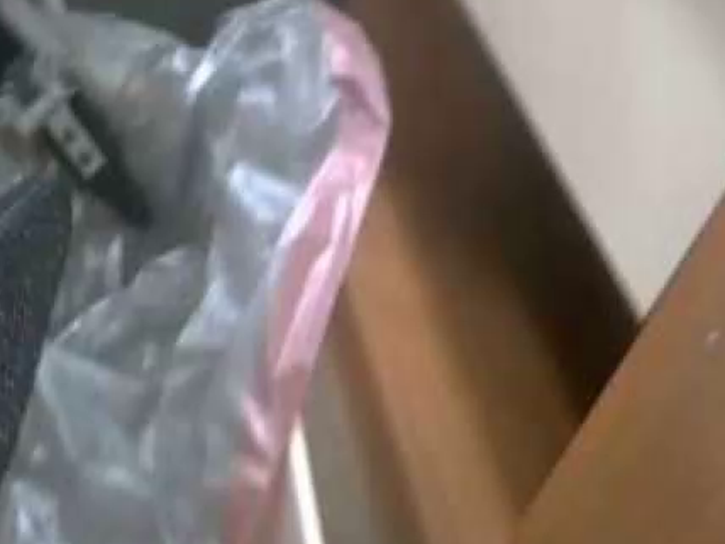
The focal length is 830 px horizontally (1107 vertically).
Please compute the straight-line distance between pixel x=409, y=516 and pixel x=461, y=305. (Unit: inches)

7.6

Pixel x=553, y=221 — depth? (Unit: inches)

35.6

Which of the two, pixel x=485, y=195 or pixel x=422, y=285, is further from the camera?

pixel x=485, y=195

